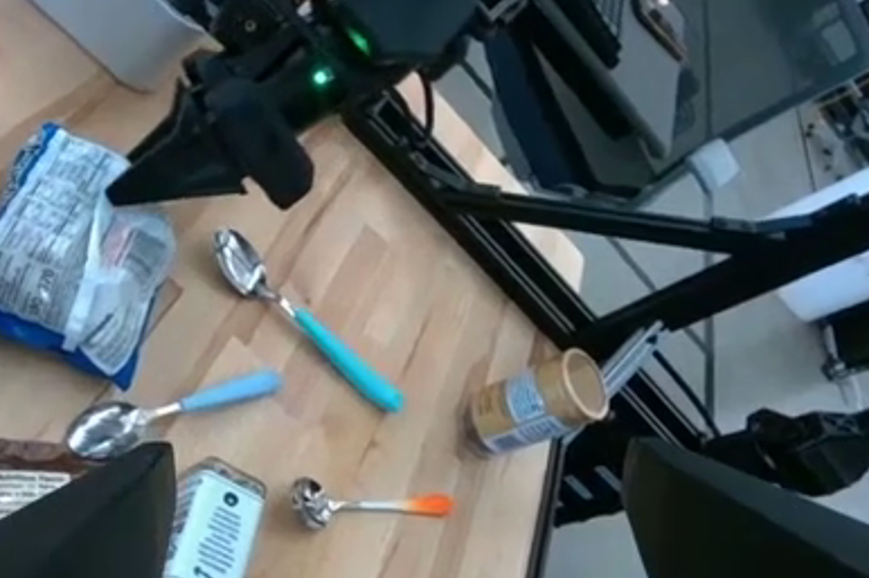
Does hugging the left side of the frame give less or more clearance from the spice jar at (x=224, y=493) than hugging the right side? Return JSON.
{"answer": "less"}
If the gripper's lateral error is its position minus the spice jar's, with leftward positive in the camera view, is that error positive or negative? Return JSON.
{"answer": "negative"}
